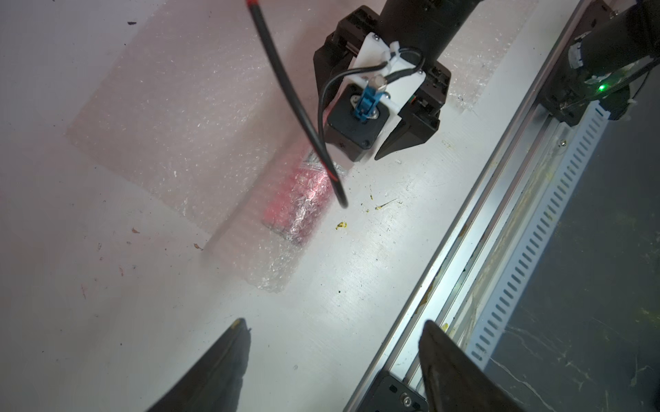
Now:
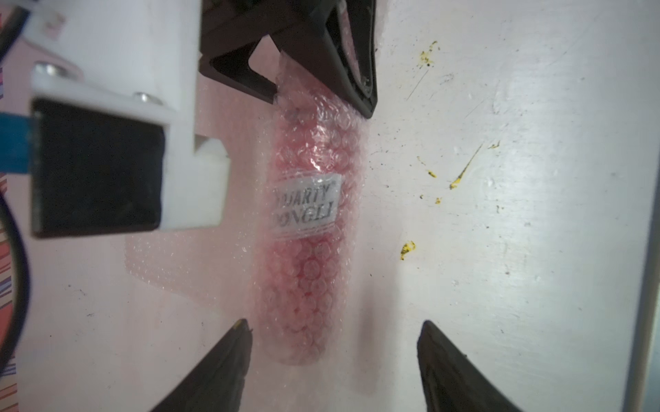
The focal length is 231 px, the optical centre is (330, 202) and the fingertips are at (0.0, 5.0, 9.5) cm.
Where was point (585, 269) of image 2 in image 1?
[403, 271]
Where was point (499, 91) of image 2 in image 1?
[412, 182]
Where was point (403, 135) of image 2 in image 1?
[370, 170]
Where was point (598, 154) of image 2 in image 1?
[427, 229]
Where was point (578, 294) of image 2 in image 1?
[396, 281]
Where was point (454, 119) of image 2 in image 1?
[392, 180]
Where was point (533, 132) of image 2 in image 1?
[414, 207]
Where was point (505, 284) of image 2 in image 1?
[373, 264]
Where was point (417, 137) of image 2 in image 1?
[374, 176]
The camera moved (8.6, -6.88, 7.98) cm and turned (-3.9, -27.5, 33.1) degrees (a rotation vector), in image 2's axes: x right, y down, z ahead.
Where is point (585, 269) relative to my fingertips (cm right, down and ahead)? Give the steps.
Match in image 1: (403, 271)
Lens distortion: small
Without the rotation = (403, 271) rotated by (3.9, 27.5, -33.1) degrees = (588, 169)
Parallax in y = 169 - 269 = -100 px
Pixels from centre = 169 - 202 = -33 px
Depth = (focal length · move down - pixels from centre · move ahead) / parallax = (231 · (-6.88) - (-33) · 7.98) / (-100) = (-1589.28 - (-263.34)) / (-100) = -1325.94 / (-100) = 13.3 cm
Right of the camera ≈ 14.7 cm
Down from the camera ≈ 3.6 cm
Offset = (right, down, depth) - fingertips = (14.7, 3.6, 13.3) - (0.0, 5.0, 9.5) = (14.7, -1.4, 3.8) cm
Would the fingertips close on that exact spot? no
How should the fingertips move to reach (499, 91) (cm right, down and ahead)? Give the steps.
Match in image 1: (412, 182)
Lens distortion: small
Without the rotation = (412, 182) rotated by (3.9, 27.5, -33.1) degrees = (529, 61)
Parallax in x = 529 - 499 = 30 px
Pixels from centre = 529 - 330 = 199 px
Depth = (focal length · move right - pixels from centre · move ahead) / parallax = (231 · 8.6 - 199 · 7.98) / 30 = (1986.6 - 1588.02) / 30 = 398.58 / 30 = 13.3 cm
Right of the camera ≈ 9.8 cm
Down from the camera ≈ -6.0 cm
Offset = (right, down, depth) - fingertips = (9.8, -6.0, 13.3) - (0.0, 5.0, 9.5) = (9.8, -11.0, 3.8) cm
Would the fingertips close on that exact spot? no
